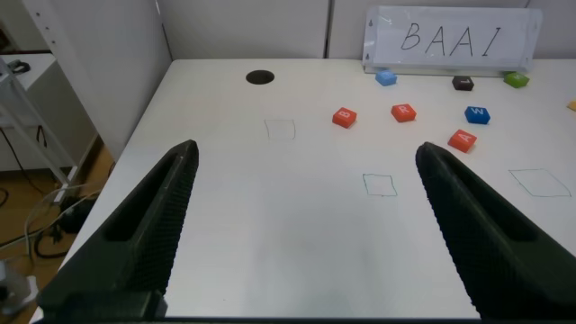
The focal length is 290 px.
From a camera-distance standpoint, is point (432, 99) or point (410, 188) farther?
point (432, 99)

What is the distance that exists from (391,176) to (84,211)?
116.2 cm

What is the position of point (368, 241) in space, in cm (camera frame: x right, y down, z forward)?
(10.1, 9.4, 34.0)

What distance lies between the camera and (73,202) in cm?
117.2

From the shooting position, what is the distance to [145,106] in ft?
1.76

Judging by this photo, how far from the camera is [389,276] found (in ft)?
1.02

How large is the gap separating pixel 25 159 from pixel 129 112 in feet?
3.40

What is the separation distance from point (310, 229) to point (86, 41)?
1.217 feet

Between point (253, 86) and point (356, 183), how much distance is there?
29.6 cm

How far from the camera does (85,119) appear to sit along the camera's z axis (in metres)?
1.34

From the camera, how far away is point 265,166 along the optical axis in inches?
16.70

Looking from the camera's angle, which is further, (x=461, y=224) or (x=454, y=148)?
(x=454, y=148)

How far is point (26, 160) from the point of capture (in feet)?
3.80

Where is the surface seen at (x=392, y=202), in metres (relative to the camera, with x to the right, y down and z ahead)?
(0.144, 0.055, 0.379)

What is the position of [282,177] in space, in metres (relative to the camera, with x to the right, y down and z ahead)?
(0.000, 0.023, 0.410)

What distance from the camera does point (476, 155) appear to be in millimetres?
442

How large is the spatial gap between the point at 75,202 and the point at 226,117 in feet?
3.39

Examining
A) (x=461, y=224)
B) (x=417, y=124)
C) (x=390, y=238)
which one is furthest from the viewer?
(x=417, y=124)

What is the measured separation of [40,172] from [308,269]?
1474 millimetres

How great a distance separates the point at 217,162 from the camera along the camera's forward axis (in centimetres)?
43.0

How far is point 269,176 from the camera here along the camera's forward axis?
411 millimetres

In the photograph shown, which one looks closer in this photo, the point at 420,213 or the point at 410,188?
the point at 420,213

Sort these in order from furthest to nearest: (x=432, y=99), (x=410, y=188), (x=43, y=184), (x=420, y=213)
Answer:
(x=43, y=184) > (x=432, y=99) > (x=410, y=188) > (x=420, y=213)
